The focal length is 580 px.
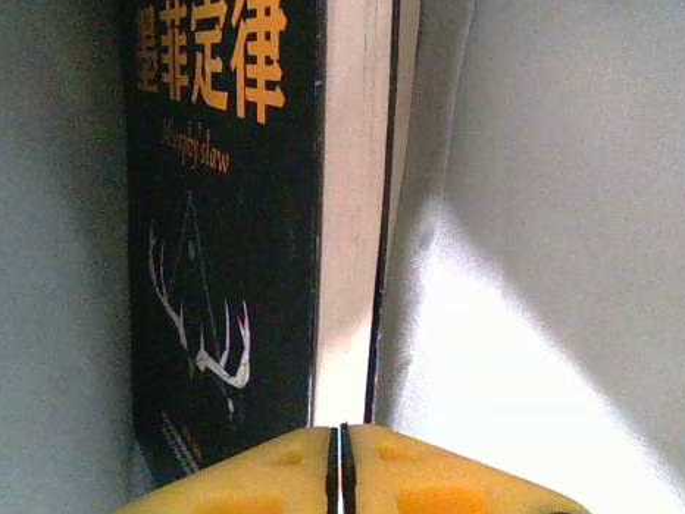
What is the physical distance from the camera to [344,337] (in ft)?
0.36

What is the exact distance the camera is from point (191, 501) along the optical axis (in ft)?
0.22

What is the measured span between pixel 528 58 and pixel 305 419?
9.4cm

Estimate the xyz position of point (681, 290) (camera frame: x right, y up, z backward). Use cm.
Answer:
(6.7, -0.7, -11.5)

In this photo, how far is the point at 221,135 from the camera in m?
0.13

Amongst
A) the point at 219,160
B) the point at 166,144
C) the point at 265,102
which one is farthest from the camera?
the point at 166,144

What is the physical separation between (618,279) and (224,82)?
3.78 inches

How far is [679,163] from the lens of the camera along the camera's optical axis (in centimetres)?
11.0

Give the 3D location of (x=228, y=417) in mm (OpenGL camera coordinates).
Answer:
(-28, -40, -144)

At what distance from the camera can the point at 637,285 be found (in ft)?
0.40

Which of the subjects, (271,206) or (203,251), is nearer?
(271,206)

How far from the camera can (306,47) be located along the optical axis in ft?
0.31

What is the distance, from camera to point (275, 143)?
10.7cm

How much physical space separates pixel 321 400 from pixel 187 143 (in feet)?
0.25

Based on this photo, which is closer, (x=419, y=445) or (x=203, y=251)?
(x=419, y=445)

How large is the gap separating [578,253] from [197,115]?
0.10 meters

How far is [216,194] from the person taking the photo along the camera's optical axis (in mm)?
134

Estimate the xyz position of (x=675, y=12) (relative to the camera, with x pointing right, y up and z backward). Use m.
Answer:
(0.061, 0.045, -0.104)

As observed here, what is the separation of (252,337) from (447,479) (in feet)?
0.21

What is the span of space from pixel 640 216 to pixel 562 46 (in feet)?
0.13

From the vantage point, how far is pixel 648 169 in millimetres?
115

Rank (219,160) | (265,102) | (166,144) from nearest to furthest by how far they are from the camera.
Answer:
(265,102) → (219,160) → (166,144)

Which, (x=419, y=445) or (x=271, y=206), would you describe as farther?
(x=271, y=206)
